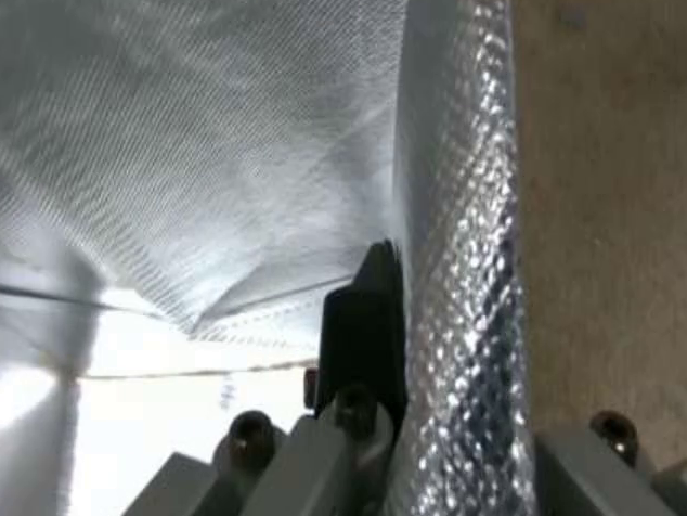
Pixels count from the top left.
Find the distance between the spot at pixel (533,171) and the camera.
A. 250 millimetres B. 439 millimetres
B
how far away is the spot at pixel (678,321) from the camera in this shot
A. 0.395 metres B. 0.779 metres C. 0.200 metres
A
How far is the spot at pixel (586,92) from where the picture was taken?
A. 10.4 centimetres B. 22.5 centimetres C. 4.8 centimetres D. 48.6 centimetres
D
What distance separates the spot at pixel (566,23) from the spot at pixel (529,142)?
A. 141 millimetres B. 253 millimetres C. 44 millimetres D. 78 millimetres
A
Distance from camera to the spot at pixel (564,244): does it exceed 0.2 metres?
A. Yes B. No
A
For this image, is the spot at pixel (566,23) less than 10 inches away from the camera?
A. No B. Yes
A
